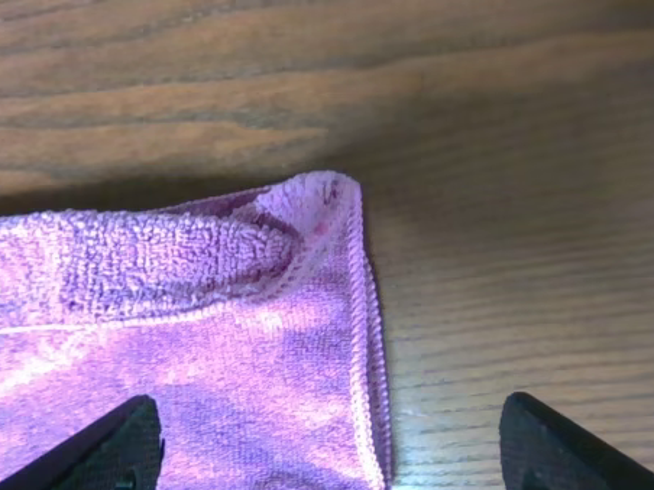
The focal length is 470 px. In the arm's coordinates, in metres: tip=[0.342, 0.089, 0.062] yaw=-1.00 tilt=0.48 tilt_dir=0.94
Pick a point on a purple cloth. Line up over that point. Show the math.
Purple cloth: pixel (194, 304)
Spot straight below the gripper: (360, 363)
Offset right in the picture ≈ -0.058 m
Offset up in the picture ≈ 0.019 m
Picture right, in the arm's axes = (cos(yaw), sin(yaw)) = (cos(-1.00), sin(-1.00)) = (0.540, -0.841)
Picture up, in the arm's axes = (-sin(yaw), cos(yaw)) = (0.841, 0.540)
Move = offset right × picture right + offset up × picture up = -0.058 × (0.540, -0.841) + 0.019 × (0.841, 0.540) = (-0.015, 0.059) m
New position = tip + move = (0.342, 0.089) + (-0.015, 0.059) = (0.327, 0.148) m
Length of the move = √((-0.015)² + 0.059²) = 0.061 m
Lined up already (within 0.02 m)? 0.061 ≥ 0.02, so no
